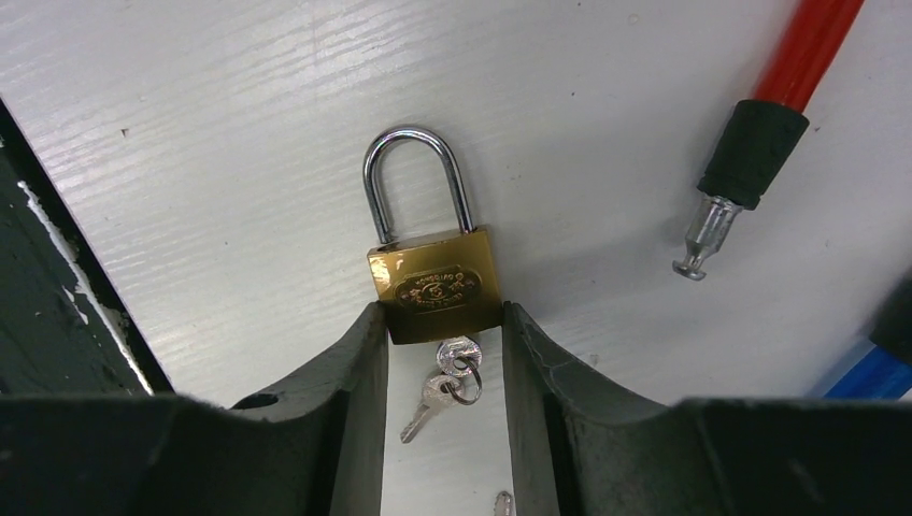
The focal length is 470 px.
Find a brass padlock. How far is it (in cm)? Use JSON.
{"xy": [435, 278], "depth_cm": 13.9}
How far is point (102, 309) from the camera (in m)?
0.165
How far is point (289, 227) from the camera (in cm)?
14.9
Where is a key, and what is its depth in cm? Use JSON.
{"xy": [438, 400], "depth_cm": 16.1}
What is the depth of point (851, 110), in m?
0.126
